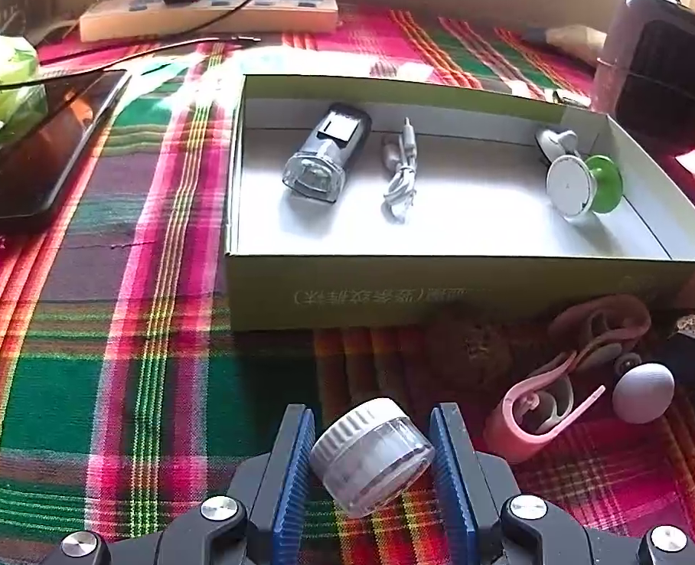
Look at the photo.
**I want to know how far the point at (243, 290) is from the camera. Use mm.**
around 145 millimeters

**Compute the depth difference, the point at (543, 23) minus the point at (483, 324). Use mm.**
around 403 millimeters

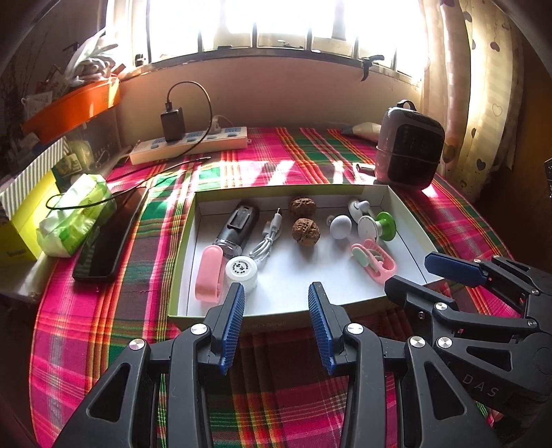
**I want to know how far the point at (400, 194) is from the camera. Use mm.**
around 295 millimeters

